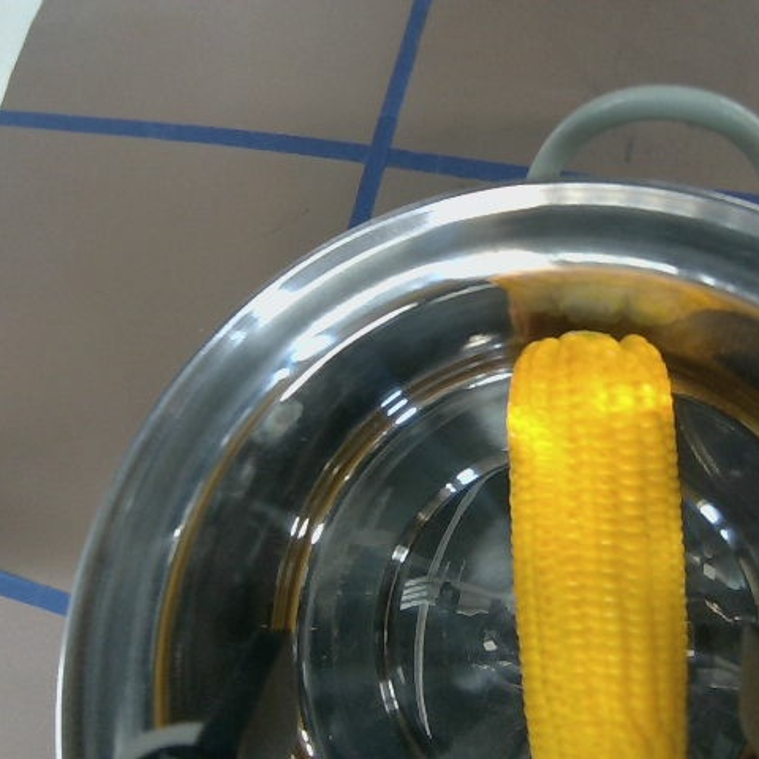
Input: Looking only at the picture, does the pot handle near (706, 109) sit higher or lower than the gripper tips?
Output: higher
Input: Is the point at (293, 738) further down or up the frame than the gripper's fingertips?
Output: down
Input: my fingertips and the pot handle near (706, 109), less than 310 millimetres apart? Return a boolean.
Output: true
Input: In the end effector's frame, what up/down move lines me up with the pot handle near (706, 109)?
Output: up: 12.6 centimetres
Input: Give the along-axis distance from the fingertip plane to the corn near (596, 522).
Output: 4.5 centimetres
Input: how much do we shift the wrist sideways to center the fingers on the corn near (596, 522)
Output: right: 2.7 centimetres
